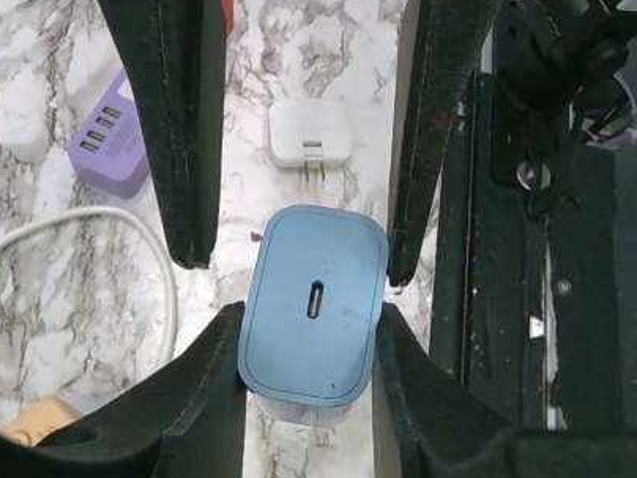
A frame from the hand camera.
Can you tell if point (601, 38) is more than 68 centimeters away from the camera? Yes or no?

No.

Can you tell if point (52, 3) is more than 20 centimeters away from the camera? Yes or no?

Yes.

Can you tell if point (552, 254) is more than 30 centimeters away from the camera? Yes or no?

Yes.

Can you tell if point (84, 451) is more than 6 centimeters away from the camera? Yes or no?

No.

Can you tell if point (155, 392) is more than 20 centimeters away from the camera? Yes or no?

No.

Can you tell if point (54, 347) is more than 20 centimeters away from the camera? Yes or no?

Yes.

